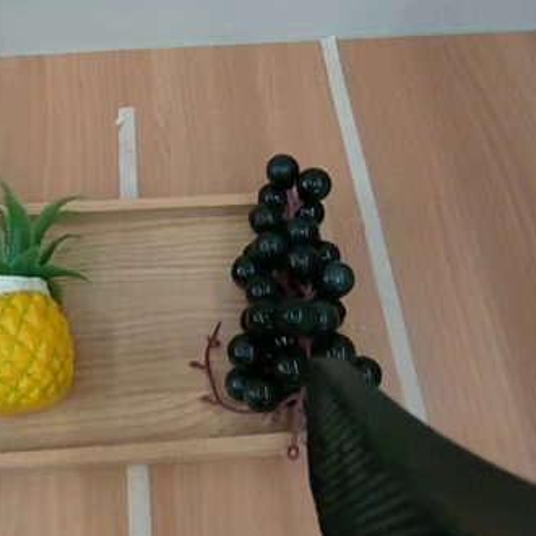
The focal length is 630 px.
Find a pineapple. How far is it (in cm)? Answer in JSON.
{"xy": [20, 343], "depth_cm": 31.9}
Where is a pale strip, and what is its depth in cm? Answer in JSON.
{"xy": [345, 114], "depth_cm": 47.2}
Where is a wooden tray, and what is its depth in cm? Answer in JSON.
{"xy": [156, 257], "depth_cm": 40.5}
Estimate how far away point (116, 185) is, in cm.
43.9
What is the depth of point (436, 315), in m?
0.399
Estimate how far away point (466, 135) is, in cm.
46.5
